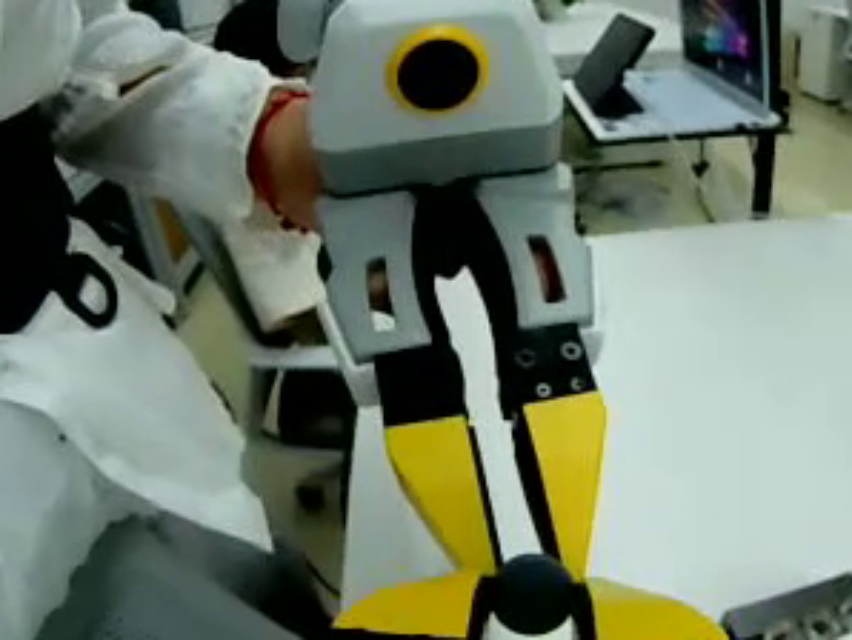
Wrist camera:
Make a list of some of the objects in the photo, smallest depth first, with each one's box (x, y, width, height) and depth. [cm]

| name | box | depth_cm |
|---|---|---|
| black monitor | [572, 14, 83, 103] | 82.6 |
| white desk | [543, 0, 137, 74] | 225.5 |

